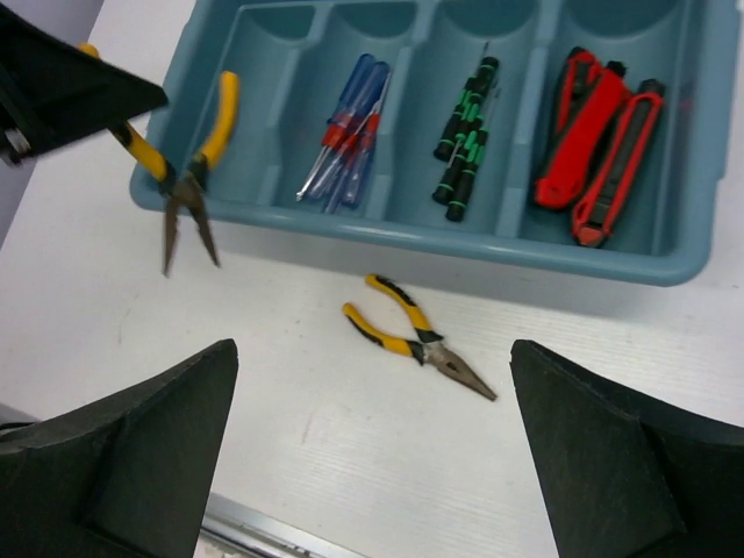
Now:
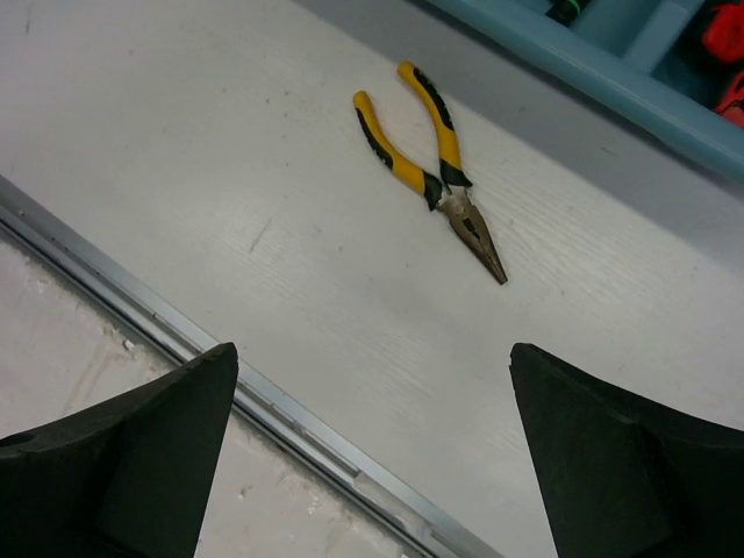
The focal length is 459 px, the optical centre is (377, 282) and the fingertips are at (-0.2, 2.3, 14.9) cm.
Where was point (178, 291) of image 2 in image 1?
[256, 495]
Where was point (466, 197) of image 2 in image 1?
[442, 347]
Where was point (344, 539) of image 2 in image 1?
out of view
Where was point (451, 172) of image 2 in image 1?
[425, 334]
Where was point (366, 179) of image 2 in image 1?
[369, 360]
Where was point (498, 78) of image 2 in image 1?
[432, 262]
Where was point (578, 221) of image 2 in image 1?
[529, 334]
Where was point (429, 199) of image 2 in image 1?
[417, 358]
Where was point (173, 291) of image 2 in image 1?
[253, 496]
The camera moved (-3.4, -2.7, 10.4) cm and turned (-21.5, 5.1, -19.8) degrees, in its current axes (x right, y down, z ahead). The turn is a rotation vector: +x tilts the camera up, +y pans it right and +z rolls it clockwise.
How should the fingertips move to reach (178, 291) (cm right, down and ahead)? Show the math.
Match in image 1: (256, 495)
Lens distortion: small, but the shift is too small to rely on once the turn is undone
Depth by eye ≈ 35.6 cm
Right of the camera ≈ -15.6 cm
Down from the camera ≈ 0.7 cm
Offset = (right, down, depth) - fingertips = (-15.6, 0.7, 35.6) - (-0.2, 2.3, 14.9) = (-15.4, -1.6, 20.7) cm
Is that point where the fingertips would close? no
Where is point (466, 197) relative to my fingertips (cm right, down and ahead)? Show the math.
Match in image 1: (442, 347)
Lens distortion: small
Corrected for the turn = (442, 347) rotated by (21.5, -5.1, 19.8) degrees = (406, 187)
Shift in x = 406 - 466 = -60 px
Pixels from centre = 406 - 377 = 29 px
Depth = (focal length · move right - pixels from centre · move ahead) / shift = (459 · (-3.4) - 29 · 10.4) / (-60) = (-1560.6 - 301.6) / (-60) = -1862.2 / (-60) = 31.0 cm
Right of the camera = (x - centre x) · depth / focal length = (466 - 377) · 31.0 / 459 = 6.0 cm
Down from the camera = (y - centre y) · depth / focal length = (197 - 282) · 31.0 / 459 = -5.7 cm
Offset = (right, down, depth) - fingertips = (6.0, -5.7, 31.0) - (-0.2, 2.3, 14.9) = (6.2, -8.0, 16.1) cm
Is that point where the fingertips would close? no
